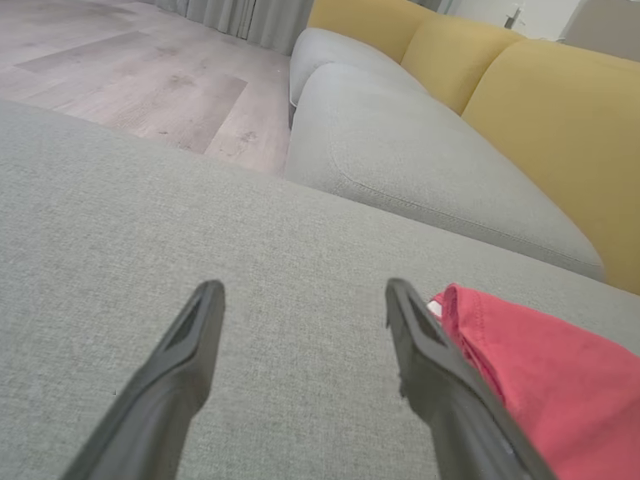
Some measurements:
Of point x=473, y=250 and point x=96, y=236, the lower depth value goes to point x=96, y=236.
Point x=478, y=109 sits 1.5 metres from the camera.
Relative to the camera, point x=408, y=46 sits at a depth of 2.6 metres.
